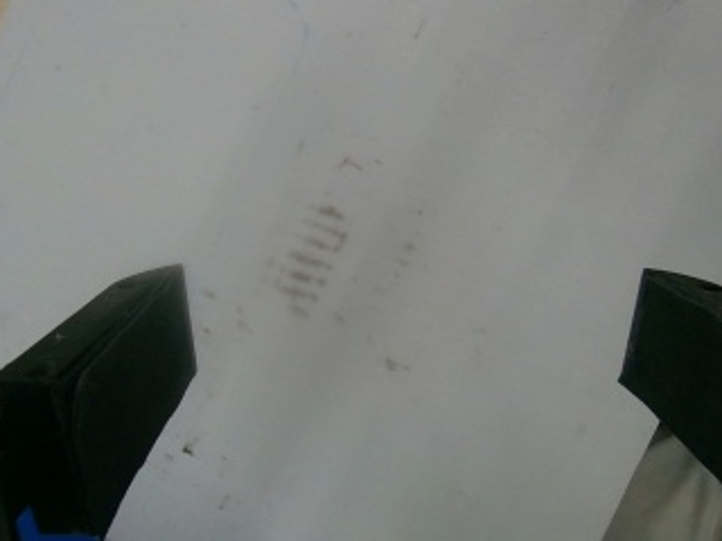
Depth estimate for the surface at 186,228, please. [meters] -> Roughly 0.319 m.
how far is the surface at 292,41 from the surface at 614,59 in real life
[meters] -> Roughly 0.203 m.
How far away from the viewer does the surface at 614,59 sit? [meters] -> Roughly 0.302 m.
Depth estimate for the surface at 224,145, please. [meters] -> Roughly 0.318 m.
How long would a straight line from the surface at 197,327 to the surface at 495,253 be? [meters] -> Roughly 0.196 m.
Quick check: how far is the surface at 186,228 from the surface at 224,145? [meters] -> Roughly 0.060 m.
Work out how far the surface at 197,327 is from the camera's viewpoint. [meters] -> Roughly 0.317 m.
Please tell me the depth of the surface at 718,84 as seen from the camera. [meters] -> Roughly 0.298 m.
